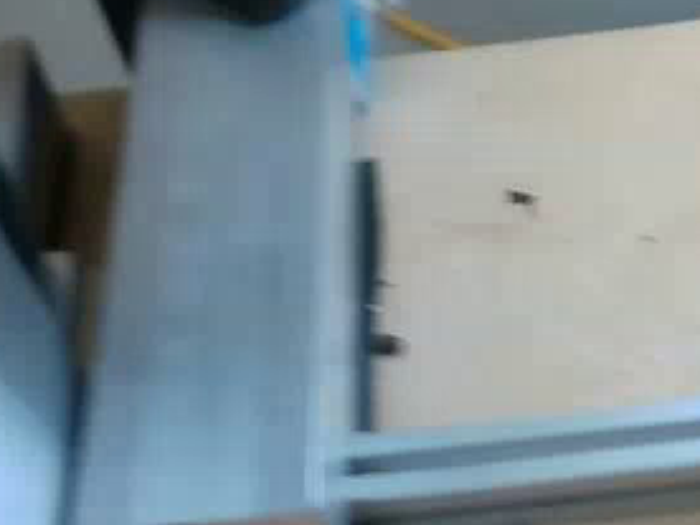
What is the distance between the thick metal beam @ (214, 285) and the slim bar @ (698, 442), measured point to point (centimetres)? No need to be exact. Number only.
18
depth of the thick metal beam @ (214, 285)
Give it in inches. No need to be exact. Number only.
22
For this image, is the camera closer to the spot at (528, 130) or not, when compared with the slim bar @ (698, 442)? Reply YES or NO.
NO
